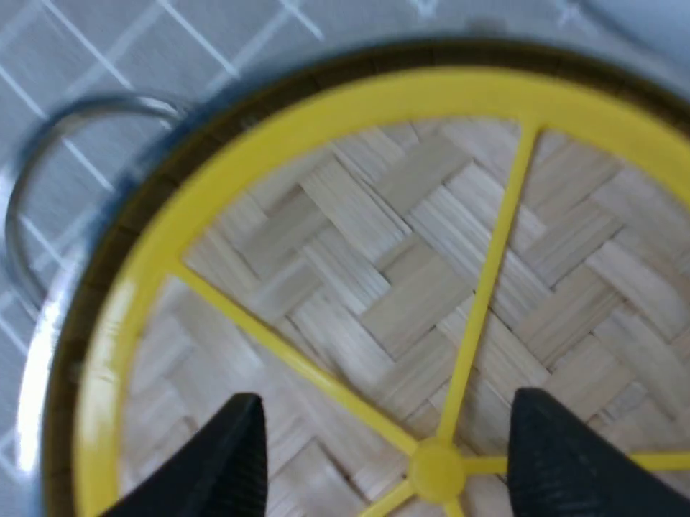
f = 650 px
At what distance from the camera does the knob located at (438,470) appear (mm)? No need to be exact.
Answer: 175
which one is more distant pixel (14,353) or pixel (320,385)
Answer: pixel (14,353)
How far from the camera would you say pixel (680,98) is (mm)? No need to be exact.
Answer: 199
